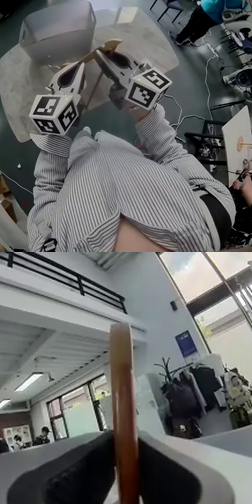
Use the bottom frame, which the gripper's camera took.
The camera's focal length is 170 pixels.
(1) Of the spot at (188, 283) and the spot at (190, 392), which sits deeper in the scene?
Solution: spot at (188, 283)
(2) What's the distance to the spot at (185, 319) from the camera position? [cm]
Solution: 310
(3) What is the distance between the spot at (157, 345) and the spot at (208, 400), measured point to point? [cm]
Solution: 146
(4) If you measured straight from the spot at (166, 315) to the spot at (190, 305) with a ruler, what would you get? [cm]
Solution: 54
